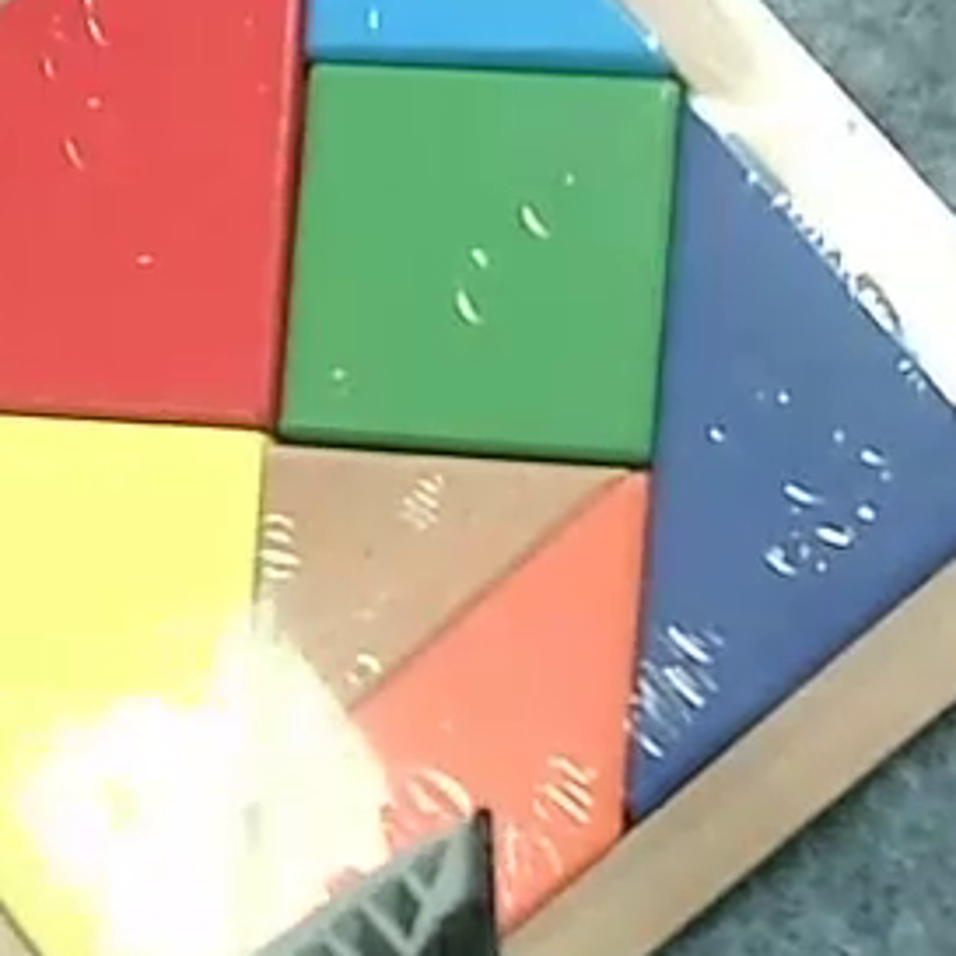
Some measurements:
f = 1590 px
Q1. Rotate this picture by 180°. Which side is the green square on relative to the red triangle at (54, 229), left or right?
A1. Left.

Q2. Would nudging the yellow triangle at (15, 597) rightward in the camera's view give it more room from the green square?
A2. No.

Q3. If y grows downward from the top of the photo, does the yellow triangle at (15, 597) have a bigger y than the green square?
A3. Yes.

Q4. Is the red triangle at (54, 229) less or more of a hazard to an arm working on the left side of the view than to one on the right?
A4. More.

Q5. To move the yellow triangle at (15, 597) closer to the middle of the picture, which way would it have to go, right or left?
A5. Right.

